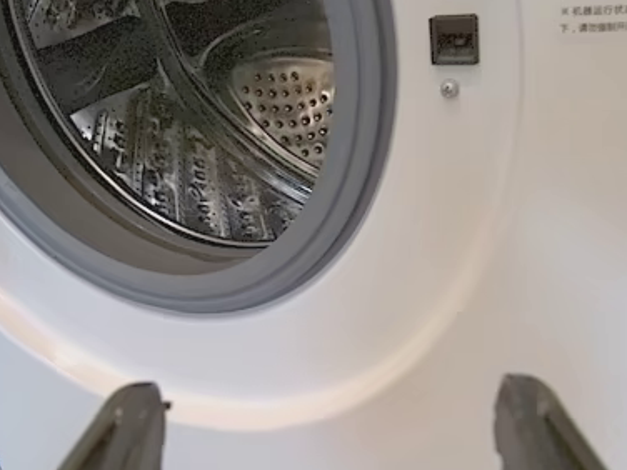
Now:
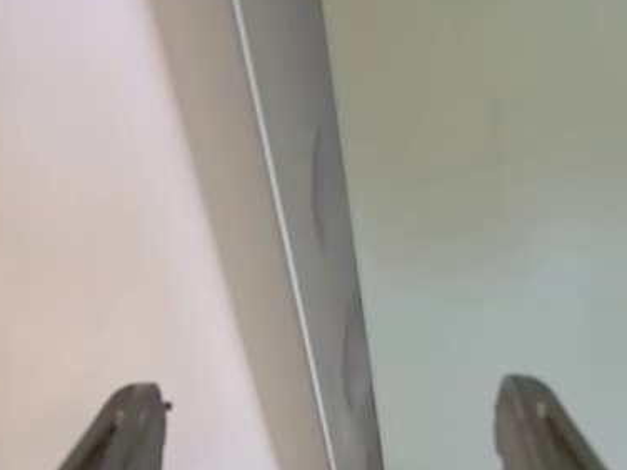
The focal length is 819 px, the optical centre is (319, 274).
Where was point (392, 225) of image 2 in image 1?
out of view
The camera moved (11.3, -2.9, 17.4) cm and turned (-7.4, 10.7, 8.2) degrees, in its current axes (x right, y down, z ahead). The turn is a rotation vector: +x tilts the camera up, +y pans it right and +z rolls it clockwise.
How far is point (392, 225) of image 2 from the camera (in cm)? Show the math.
Same point in image 1: out of view, so can't triangulate
Estimated depth ~ 22.1 cm
